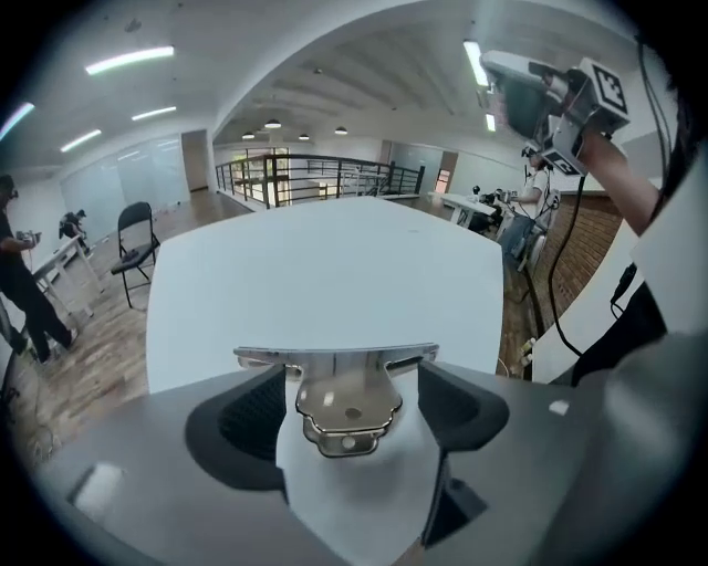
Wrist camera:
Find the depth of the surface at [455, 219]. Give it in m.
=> 1.41
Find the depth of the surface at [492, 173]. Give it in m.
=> 4.12
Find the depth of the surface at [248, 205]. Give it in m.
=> 2.84
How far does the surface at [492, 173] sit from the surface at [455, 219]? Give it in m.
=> 5.57
